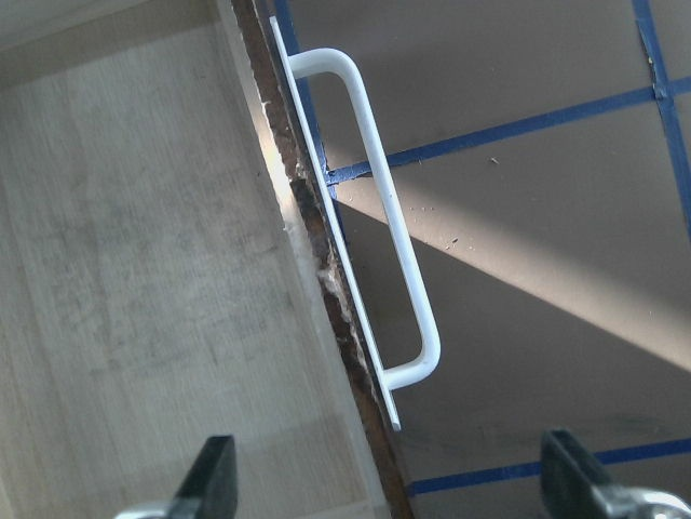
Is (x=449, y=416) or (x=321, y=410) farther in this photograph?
(x=449, y=416)

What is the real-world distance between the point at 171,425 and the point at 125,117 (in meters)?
0.172

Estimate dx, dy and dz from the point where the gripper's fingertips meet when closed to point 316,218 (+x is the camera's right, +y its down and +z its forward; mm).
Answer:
(-25, -76, 58)

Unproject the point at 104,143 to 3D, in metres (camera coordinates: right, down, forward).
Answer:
(-0.134, -0.065, 0.276)

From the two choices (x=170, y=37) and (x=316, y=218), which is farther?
(x=170, y=37)

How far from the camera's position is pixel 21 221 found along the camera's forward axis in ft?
0.920

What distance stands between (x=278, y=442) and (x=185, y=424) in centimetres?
5.3

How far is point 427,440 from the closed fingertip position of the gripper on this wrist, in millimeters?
230

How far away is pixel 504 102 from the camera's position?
1.146 ft

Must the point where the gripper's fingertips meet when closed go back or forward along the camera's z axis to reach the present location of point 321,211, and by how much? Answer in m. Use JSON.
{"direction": "forward", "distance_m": 0.058}

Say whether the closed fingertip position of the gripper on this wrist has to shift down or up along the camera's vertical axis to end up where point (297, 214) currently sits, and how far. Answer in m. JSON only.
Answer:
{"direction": "up", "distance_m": 0.080}

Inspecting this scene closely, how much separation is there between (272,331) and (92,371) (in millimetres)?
105

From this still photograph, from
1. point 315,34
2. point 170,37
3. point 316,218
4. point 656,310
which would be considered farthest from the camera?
point 315,34

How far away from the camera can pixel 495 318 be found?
0.359 metres

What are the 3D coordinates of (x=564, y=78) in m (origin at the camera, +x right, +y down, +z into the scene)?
(0.148, -0.125, 0.341)

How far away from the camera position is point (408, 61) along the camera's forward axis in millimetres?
359

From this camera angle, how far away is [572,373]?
1.152ft

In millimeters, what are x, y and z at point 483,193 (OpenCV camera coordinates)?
(96, -49, 355)

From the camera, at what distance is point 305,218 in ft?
0.728

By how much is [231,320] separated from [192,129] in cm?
10.7

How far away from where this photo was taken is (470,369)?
1.194 feet

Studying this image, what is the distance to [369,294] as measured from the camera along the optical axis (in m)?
0.374

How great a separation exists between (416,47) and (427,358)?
0.766ft

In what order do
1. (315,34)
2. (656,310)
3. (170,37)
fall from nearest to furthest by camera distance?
(170,37), (656,310), (315,34)

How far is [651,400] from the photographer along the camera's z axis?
0.343 meters

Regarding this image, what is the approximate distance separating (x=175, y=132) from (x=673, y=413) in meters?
0.367

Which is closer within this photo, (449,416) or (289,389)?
(289,389)
